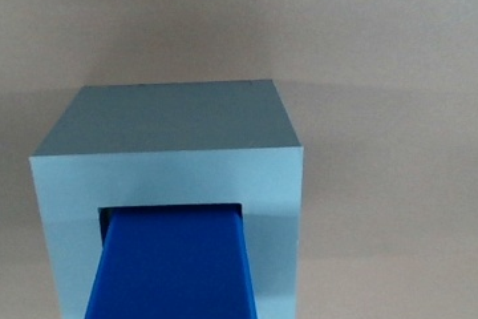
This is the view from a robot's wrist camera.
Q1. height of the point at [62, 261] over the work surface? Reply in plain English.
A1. Its height is 7.6 centimeters.

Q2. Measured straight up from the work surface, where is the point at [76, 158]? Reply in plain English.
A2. It's 7.7 centimeters up.

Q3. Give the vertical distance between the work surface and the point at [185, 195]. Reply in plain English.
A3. Its height is 7.7 centimeters.

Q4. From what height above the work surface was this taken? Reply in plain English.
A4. It's 23.2 centimeters up.

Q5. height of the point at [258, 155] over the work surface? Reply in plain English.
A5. Its height is 7.7 centimeters.

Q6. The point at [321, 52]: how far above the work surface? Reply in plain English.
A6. Its height is 0.0 centimeters.

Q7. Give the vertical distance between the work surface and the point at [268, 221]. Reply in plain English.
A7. It's 7.6 centimeters up.

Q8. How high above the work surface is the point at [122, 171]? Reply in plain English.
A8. Its height is 7.7 centimeters.

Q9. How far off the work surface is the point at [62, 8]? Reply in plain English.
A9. It's 0.0 centimeters up.

